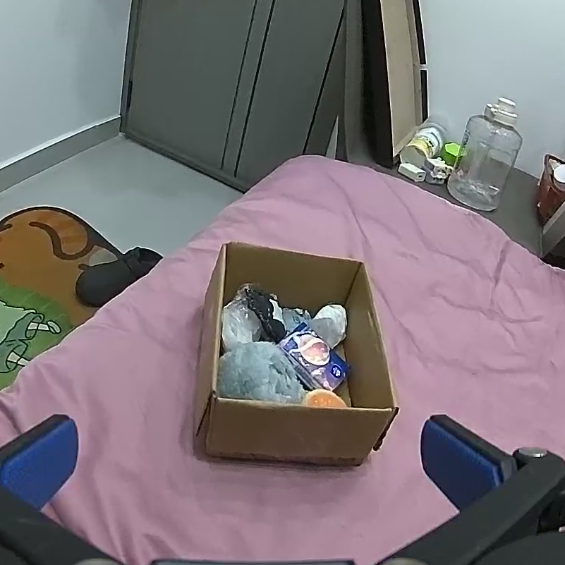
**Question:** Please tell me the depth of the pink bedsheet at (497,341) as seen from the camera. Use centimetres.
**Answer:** 64 cm.

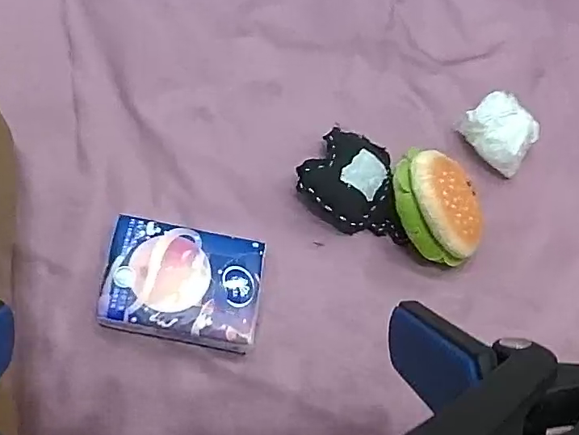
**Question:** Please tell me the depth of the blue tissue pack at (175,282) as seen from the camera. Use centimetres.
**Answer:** 27 cm.

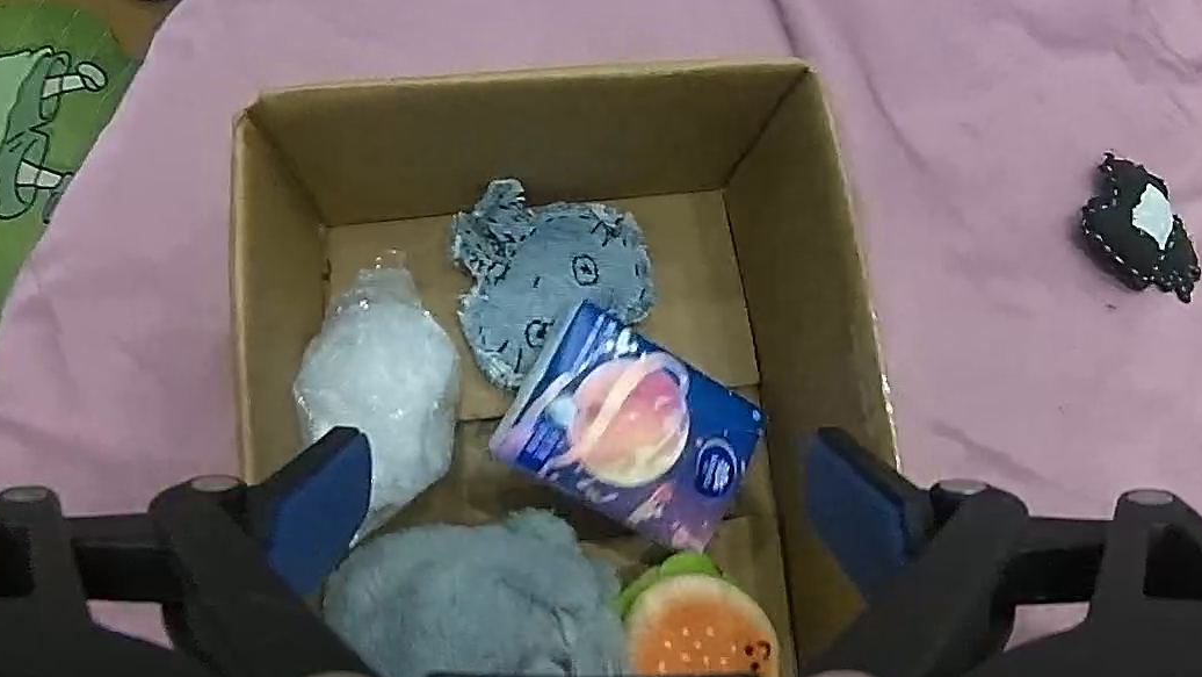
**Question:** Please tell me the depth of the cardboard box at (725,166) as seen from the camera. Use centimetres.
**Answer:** 28 cm.

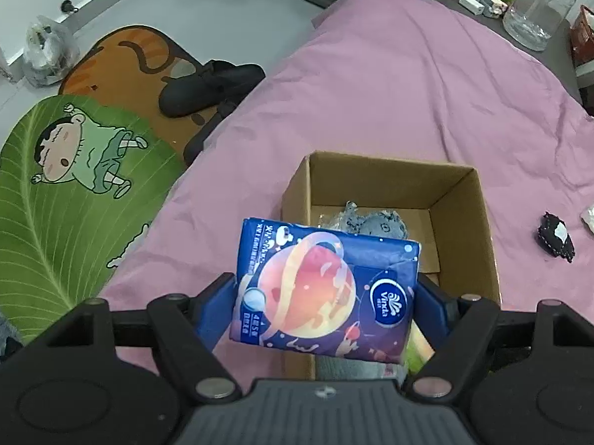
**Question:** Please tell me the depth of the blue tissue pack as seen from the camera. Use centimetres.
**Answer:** 13 cm.

